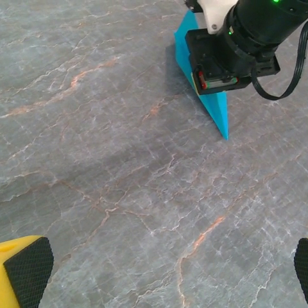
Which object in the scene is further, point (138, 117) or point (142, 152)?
point (138, 117)

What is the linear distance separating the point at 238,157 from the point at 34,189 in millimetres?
254

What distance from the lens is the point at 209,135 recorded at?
350mm

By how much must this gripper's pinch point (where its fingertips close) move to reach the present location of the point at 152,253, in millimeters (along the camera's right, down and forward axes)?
(-8, 70, 172)

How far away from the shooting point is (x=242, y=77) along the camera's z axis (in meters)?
0.278

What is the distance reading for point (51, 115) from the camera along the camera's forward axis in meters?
0.317

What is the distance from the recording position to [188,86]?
1.260 feet

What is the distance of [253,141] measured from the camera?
1.183 feet

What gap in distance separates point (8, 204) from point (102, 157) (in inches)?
4.19

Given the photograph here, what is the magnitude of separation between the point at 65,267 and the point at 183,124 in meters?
0.222

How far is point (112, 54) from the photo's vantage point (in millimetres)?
383

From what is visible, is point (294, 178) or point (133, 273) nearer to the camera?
point (133, 273)

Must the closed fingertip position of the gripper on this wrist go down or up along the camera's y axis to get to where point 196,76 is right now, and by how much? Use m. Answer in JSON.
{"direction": "up", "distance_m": 0.121}

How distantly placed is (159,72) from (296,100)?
0.799ft

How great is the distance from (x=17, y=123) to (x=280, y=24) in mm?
291

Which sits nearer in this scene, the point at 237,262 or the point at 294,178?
the point at 237,262

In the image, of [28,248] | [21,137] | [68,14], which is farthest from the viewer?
[68,14]

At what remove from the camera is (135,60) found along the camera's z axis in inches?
15.27

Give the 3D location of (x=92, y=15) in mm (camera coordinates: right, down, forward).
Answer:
(-100, -224, 414)

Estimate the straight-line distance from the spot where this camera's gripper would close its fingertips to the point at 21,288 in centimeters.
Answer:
5.0

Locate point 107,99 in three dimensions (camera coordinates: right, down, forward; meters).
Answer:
(-0.062, -0.073, 0.344)

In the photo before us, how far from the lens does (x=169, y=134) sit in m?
0.337

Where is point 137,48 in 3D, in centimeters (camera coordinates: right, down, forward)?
(-2.6, -16.6, 39.9)

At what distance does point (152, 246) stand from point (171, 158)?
0.109 m

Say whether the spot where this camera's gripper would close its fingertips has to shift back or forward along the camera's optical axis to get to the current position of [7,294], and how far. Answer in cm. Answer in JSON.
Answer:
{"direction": "back", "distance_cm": 2.0}

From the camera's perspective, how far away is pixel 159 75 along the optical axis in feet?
1.256

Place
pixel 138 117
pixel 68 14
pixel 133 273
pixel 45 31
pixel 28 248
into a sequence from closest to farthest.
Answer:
pixel 28 248, pixel 133 273, pixel 138 117, pixel 45 31, pixel 68 14
